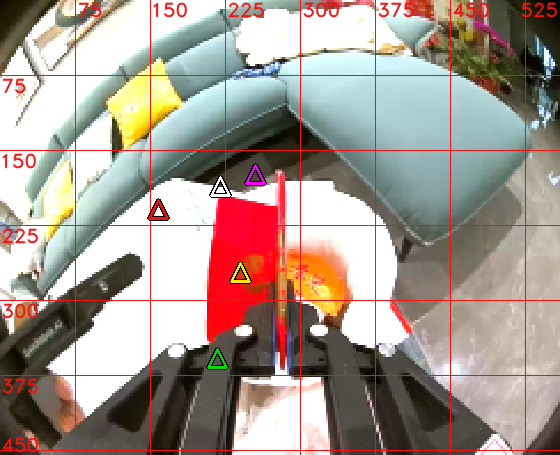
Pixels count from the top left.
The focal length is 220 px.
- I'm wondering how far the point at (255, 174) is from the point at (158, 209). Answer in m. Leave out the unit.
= 0.694
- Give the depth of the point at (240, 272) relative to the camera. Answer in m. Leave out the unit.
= 0.117
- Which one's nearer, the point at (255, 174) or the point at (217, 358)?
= point at (217, 358)
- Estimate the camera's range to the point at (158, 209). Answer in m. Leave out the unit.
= 0.424
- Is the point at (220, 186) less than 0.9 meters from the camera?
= No
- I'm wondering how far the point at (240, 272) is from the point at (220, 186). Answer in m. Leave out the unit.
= 1.043
